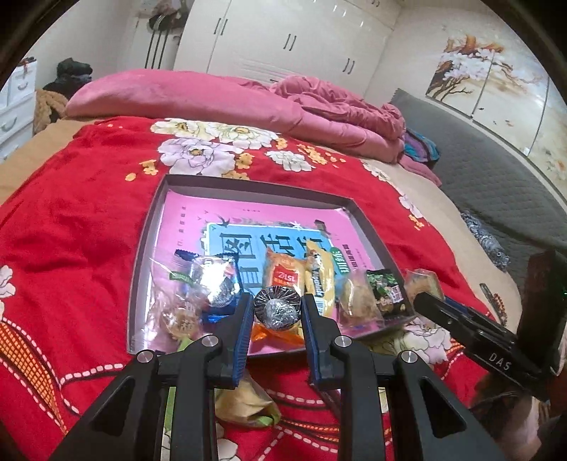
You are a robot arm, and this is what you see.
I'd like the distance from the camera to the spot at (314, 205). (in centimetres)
35.1 cm
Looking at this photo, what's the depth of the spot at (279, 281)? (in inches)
7.9 in
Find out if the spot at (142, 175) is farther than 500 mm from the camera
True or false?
false
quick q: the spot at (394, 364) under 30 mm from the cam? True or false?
false
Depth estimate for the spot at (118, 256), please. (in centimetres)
18.2 cm
